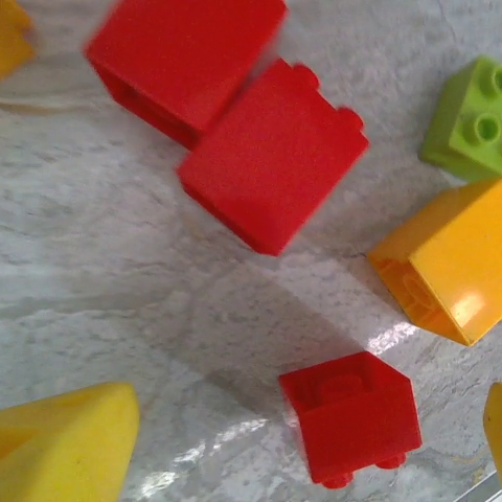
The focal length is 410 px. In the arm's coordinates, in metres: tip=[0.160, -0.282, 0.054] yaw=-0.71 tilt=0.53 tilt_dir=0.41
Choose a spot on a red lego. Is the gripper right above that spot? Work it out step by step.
Red lego: pixel (352, 403)
Where the gripper would land: (280, 364)
Offset right in the picture ≈ 0.014 m
Offset up in the picture ≈ -0.004 m
Picture right, in the arm's axes = (cos(yaw), sin(yaw)) = (cos(-0.71), sin(-0.71)) = (0.758, -0.652)
Picture up, in the arm's axes = (-sin(yaw), cos(yaw)) = (0.652, 0.758)
Move = offset right * picture right + offset up * picture up = 0.014 * (0.758, -0.652) + (-0.004) * (0.652, 0.758) = (0.008, -0.012) m
New position = tip + move = (0.160, -0.282) + (0.008, -0.012) = (0.168, -0.294) m
Length of the move = sqrt(0.008^2 + (-0.012)^2) = 0.014 m
Lined up (within 0.02 m)? 0.014 < 0.02, so yes
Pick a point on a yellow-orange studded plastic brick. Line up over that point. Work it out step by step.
Yellow-orange studded plastic brick: pixel (469, 256)
Where the gripper would land: (280, 364)
Offset right in the picture ≈ 0.046 m
Offset up in the picture ≈ 0.033 m
Picture right, in the arm's axes = (cos(yaw), sin(yaw)) = (cos(-0.71), sin(-0.71)) = (0.758, -0.652)
Picture up, in the arm's axes = (-sin(yaw), cos(yaw)) = (0.652, 0.758)
Move = offset right * picture right + offset up * picture up = 0.046 * (0.758, -0.652) + 0.033 * (0.652, 0.758) = (0.056, -0.005) m
New position = tip + move = (0.160, -0.282) + (0.056, -0.005) = (0.216, -0.287) m
Length of the move = sqrt(0.056^2 + (-0.005)^2) = 0.056 m
Lined up to begin with (within 0.02 m)? 0.056 >= 0.02, so no
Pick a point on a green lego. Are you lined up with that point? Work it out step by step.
Green lego: pixel (492, 120)
Where the gripper would land: (280, 364)
Offset right in the picture ≈ 0.060 m
Offset up in the picture ≈ 0.074 m
Picture right, in the arm's axes = (cos(yaw), sin(yaw)) = (cos(-0.71), sin(-0.71)) = (0.758, -0.652)
Picture up, in the arm's axes = (-sin(yaw), cos(yaw)) = (0.652, 0.758)
Move = offset right * picture right + offset up * picture up = 0.060 * (0.758, -0.652) + 0.074 * (0.652, 0.758) = (0.094, 0.017) m
New position = tip + move = (0.160, -0.282) + (0.094, 0.017) = (0.254, -0.265) m
Length of the move = sqrt(0.094^2 + 0.017^2) = 0.096 m
Lined up (within 0.02 m)? 0.096 >= 0.02, so no
